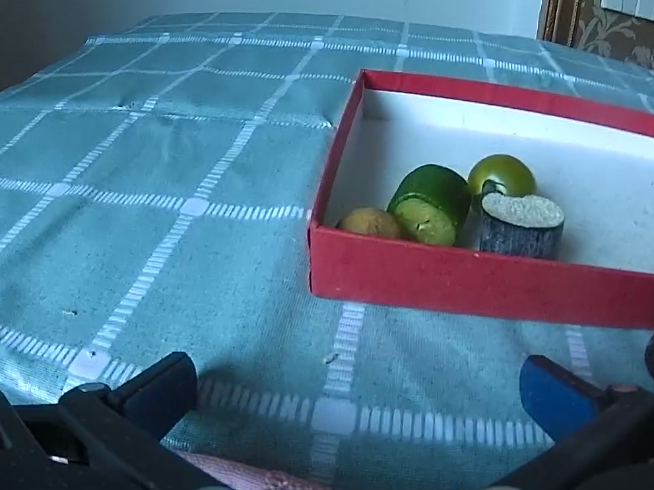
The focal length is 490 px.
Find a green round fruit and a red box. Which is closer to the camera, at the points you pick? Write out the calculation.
Green round fruit: at (510, 177), depth ≈ 22.1 cm
Red box: at (653, 188), depth ≈ 28.6 cm
Compare the depths: 22.1 < 28.6
Answer: green round fruit
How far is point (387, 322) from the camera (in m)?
0.185
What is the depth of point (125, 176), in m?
0.261
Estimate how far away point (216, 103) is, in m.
0.347
